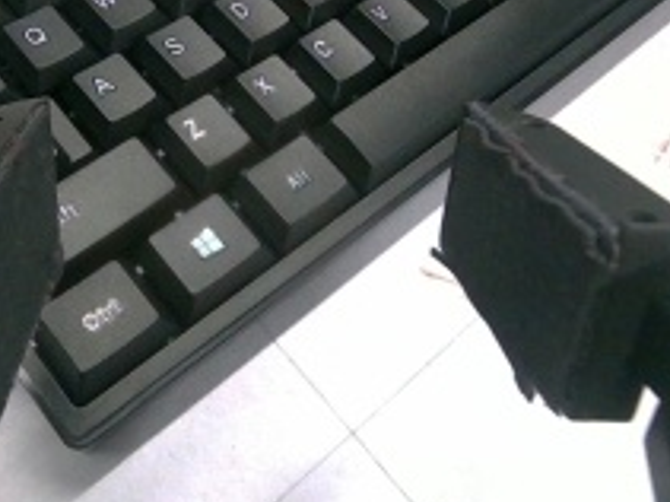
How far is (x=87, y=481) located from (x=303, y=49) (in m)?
0.100

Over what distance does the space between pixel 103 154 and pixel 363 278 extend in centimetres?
6.2

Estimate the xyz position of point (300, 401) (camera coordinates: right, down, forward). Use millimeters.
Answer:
(-7, 29, 137)

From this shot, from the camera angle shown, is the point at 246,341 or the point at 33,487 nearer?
the point at 33,487

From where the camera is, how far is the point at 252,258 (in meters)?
0.129

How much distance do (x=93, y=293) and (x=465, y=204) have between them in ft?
0.211

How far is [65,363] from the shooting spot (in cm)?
11.2

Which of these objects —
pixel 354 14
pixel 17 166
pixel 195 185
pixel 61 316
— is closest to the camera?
pixel 17 166

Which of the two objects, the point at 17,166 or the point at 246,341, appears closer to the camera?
the point at 17,166

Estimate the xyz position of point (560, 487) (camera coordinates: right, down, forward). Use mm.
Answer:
(42, 45, 145)

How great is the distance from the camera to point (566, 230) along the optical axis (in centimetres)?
8.1

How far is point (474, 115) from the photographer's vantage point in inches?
3.59

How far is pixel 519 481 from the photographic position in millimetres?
143

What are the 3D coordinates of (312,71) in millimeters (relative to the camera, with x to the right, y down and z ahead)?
(-5, -40, 153)

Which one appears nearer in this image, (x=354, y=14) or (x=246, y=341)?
(x=246, y=341)

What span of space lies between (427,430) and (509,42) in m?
0.093

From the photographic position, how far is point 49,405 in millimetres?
110

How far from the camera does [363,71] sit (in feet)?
0.509

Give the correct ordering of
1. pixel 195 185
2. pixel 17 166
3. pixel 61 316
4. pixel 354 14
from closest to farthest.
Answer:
pixel 17 166 → pixel 61 316 → pixel 195 185 → pixel 354 14

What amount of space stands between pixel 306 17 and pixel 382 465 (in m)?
0.098

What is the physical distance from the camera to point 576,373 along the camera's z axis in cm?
8.2

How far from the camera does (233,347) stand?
139 mm

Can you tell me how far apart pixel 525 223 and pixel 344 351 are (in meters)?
0.066
